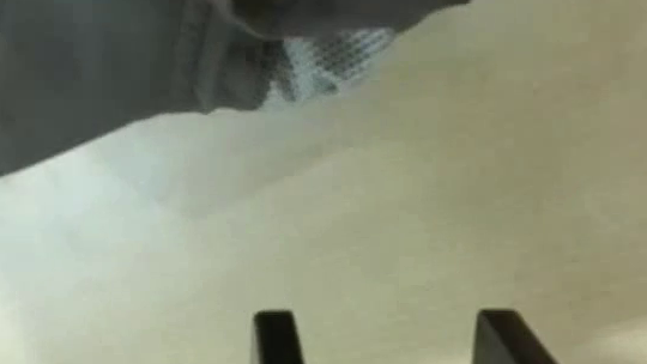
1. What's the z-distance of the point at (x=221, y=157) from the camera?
38.9 centimeters
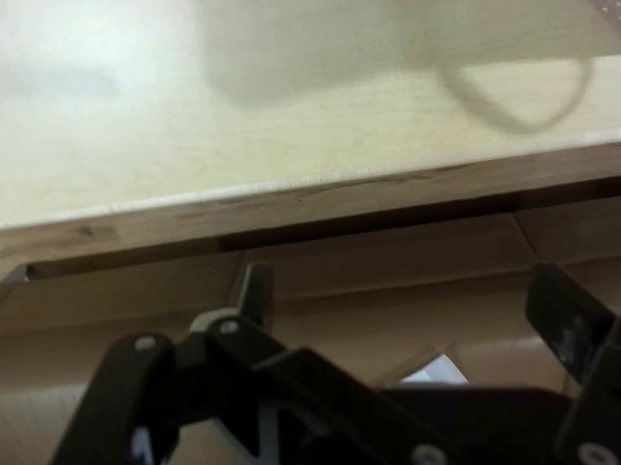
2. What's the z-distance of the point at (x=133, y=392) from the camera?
9.1 centimeters
